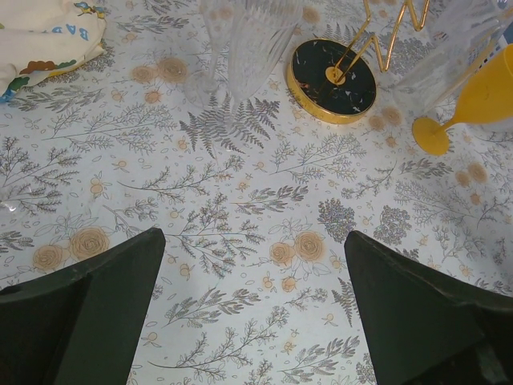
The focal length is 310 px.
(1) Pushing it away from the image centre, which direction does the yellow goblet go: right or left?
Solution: right
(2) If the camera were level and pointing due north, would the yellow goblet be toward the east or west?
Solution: east
